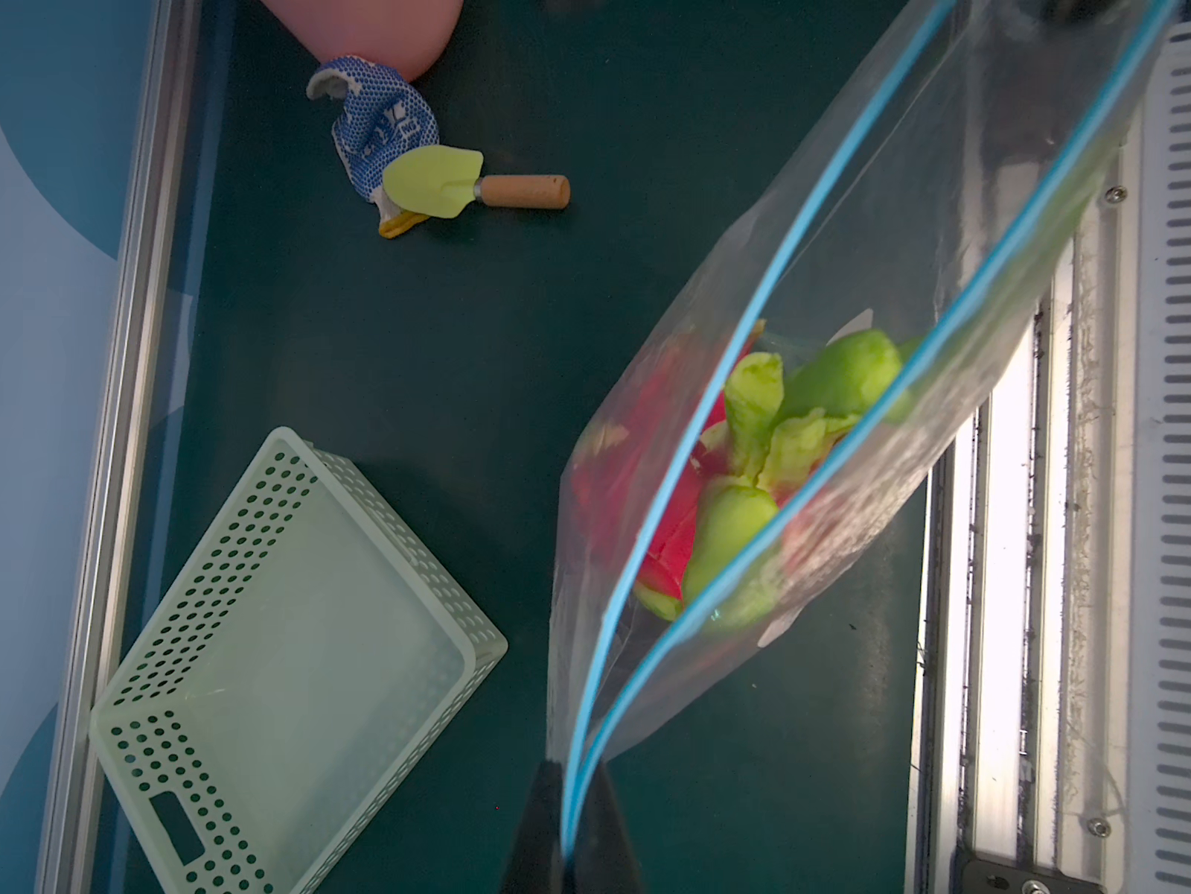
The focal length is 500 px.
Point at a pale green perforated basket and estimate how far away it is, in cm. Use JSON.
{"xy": [315, 647], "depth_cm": 46.2}
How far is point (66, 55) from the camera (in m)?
0.448
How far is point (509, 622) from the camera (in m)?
0.411
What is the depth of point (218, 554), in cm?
42.6
